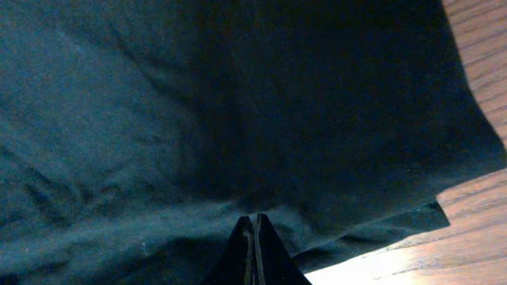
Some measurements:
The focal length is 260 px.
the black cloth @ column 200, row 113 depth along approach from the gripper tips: 24 millimetres.
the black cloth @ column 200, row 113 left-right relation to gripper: Left.
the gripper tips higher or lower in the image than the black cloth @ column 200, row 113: Lower.
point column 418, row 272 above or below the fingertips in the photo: Below.
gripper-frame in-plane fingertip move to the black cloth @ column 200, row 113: Left 20 millimetres, up 39 millimetres.
